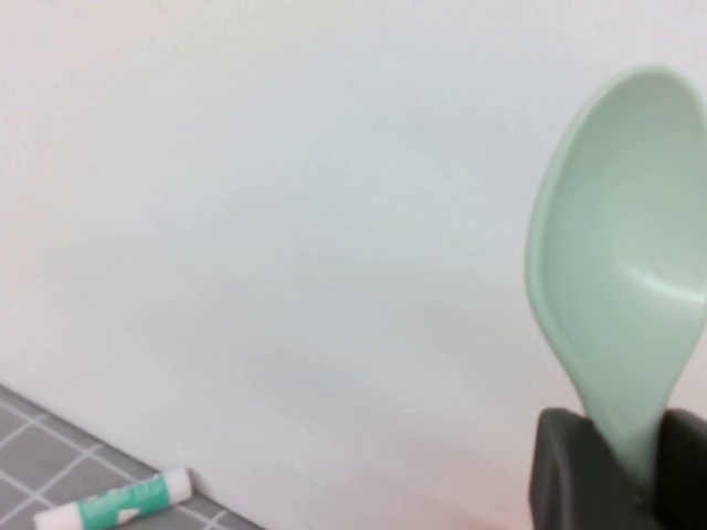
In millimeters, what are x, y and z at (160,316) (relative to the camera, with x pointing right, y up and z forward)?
(-104, -19, 367)

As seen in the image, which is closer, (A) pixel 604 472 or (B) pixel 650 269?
(A) pixel 604 472

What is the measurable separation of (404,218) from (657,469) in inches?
6.83

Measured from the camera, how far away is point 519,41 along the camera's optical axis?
0.23m

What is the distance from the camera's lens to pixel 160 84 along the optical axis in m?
0.30

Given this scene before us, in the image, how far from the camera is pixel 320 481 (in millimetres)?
363

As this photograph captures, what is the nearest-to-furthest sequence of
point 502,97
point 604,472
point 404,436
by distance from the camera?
1. point 604,472
2. point 502,97
3. point 404,436

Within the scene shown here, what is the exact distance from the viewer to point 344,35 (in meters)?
0.26

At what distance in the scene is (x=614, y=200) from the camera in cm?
12.7

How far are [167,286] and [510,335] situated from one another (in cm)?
18.3

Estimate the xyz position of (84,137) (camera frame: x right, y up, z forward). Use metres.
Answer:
(-0.134, 0.072, 0.339)

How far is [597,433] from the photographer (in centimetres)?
10.4

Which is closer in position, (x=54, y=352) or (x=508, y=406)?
(x=508, y=406)

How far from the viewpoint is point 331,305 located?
31.0 centimetres

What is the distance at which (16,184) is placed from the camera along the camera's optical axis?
14.85 inches

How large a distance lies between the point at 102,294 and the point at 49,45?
134mm

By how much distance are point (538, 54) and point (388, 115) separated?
6.0 cm

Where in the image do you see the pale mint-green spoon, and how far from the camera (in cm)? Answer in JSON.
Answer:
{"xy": [624, 277], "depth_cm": 12.7}
